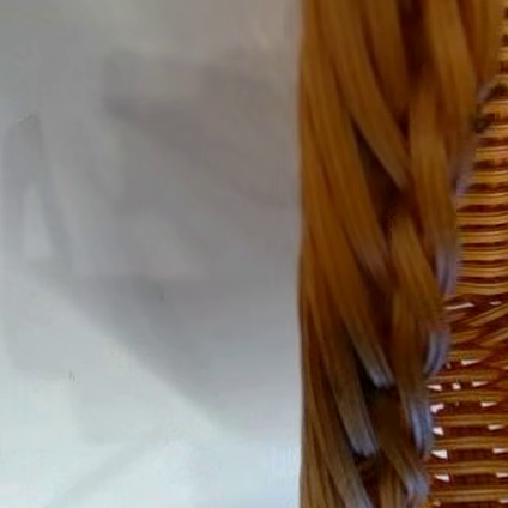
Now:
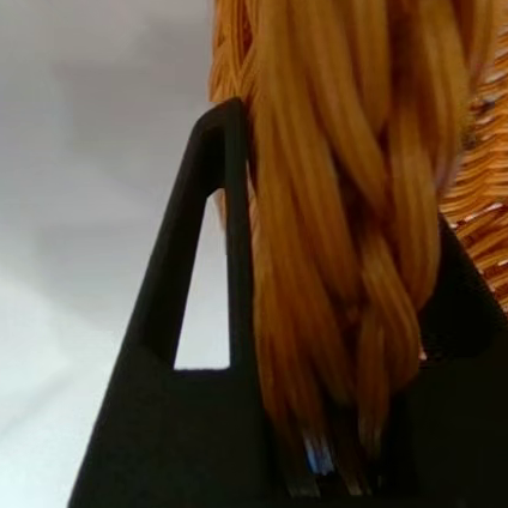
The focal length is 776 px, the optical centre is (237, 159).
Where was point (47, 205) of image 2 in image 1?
[193, 370]
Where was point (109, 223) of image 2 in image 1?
[252, 394]
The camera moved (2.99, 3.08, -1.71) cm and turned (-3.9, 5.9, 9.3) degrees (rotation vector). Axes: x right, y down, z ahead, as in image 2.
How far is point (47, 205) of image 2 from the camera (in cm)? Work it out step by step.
In image 1: (193, 370)
Lens distortion: small
Without the rotation = (193, 370) rotated by (3.9, -5.9, -9.3) degrees = (144, 327)
Disparity in y = 327 - 205 = 122 px
Pixels from centre = 327 - 159 = 168 px
Depth = (focal length × move down - pixels from centre × move ahead) / disparity = (776 × 3.08 - 168 × (-1.71)) / 122 = (2390.08 - (-287.28)) / 122 = 2677.36 / 122 = 21.9 cm
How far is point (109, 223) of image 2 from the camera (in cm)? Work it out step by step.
In image 1: (252, 394)
Lens distortion: small
Without the rotation = (252, 394) rotated by (3.9, -5.9, -9.3) degrees = (206, 339)
Disparity in y = 339 - 223 = 116 px
Pixels from centre = 339 - 159 = 180 px
Depth = (focal length × move down - pixels from centre × move ahead) / disparity = (776 × 3.08 - 180 × (-1.71)) / 116 = (2390.08 - (-307.8)) / 116 = 2697.88 / 116 = 23.3 cm
